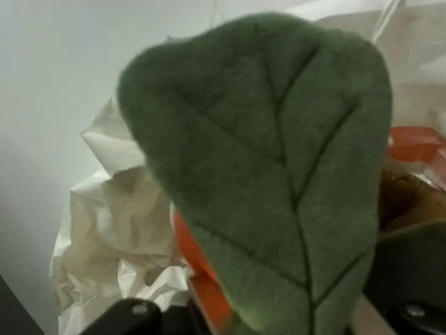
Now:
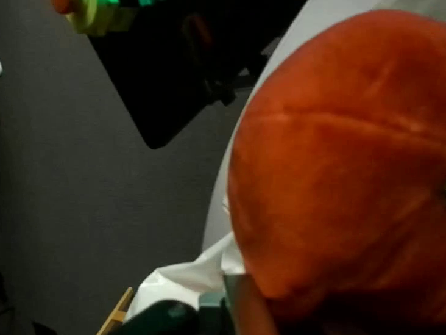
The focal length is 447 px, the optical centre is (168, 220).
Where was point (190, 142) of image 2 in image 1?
hidden
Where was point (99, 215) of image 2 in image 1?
hidden
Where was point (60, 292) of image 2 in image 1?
[4, 302]
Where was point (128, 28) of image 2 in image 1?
out of view
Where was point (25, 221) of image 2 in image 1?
out of view
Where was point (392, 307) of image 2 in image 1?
on the gripper
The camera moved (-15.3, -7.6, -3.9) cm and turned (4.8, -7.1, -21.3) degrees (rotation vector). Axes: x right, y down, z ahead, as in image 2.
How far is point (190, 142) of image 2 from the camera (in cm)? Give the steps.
In image 1: hidden, so can't triangulate
Depth ~ 175.4 cm
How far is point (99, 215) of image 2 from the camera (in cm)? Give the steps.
In image 1: hidden, so can't triangulate
Depth ~ 243.6 cm
